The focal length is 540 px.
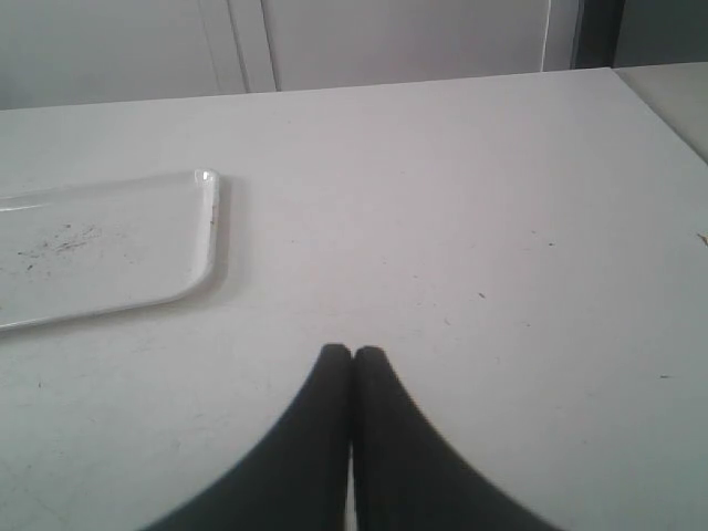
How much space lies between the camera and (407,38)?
1.086 metres

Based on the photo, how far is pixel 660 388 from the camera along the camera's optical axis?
298 millimetres

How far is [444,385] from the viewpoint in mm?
311

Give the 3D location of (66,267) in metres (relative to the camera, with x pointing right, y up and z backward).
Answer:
(-0.225, -0.019, -0.432)

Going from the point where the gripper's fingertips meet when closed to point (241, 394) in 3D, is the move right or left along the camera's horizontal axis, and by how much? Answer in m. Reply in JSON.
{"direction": "left", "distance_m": 0.064}

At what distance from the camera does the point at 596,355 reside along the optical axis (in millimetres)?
320

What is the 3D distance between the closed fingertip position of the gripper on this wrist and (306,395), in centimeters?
3.0

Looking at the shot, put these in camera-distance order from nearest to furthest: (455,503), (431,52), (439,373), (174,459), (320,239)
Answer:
(455,503), (174,459), (439,373), (320,239), (431,52)

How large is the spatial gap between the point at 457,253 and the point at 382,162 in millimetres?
161

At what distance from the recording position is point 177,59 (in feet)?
3.774

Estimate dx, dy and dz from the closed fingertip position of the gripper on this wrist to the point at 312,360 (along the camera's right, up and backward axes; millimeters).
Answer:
(-24, -40, -214)

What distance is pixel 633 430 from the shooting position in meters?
0.280

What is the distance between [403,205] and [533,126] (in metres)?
0.194

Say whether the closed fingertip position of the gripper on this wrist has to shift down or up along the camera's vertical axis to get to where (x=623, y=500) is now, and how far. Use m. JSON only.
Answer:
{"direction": "down", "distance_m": 0.086}

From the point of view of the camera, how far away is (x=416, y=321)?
0.354 metres

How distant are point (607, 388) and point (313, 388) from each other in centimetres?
25.8

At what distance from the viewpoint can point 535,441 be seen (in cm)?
27.9

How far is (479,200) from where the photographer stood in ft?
1.512

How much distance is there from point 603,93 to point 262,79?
2.455ft

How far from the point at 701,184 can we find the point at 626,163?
0.200 ft

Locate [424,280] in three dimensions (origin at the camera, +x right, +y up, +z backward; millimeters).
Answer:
(51, -27, -384)

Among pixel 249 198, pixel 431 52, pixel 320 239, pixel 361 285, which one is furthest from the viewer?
pixel 431 52

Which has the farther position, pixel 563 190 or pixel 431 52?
pixel 431 52

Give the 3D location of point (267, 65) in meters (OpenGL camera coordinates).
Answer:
(-0.179, 0.371, -1.148)

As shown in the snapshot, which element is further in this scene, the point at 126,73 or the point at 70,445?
the point at 126,73

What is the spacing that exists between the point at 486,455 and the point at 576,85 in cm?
50.7
